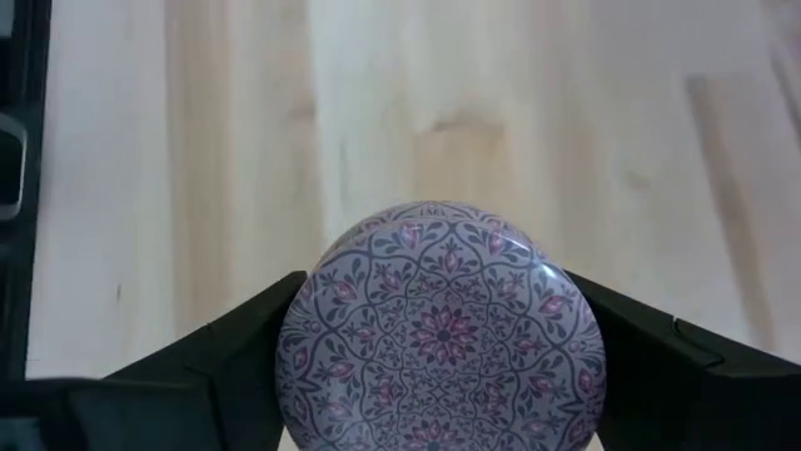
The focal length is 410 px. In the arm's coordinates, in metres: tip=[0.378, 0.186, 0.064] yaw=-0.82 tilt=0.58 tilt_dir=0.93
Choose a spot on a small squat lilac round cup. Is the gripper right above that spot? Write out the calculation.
Small squat lilac round cup: at (441, 328)
Going straight down, the gripper lands at: (438, 292)
Error right in the image ≈ 0.002 m
Error up in the image ≈ -0.008 m
Image right, in the arm's axes = (cos(yaw), sin(yaw)) = (cos(-0.82), sin(-0.82)) = (0.682, -0.731)
Image up, in the arm's axes = (-sin(yaw), cos(yaw)) = (0.731, 0.682)
Move = error right · image right + error up · image up = 0.002 · (0.682, -0.731) + (-0.008) · (0.731, 0.682) = (-0.004, -0.007) m
New position = tip + move = (0.378, 0.186) + (-0.004, -0.007) = (0.374, 0.179) m
Length of the move = √((-0.004)² + (-0.007)²) = 0.008 m
Lined up (within 0.02 m)? 0.008 < 0.02, so yes
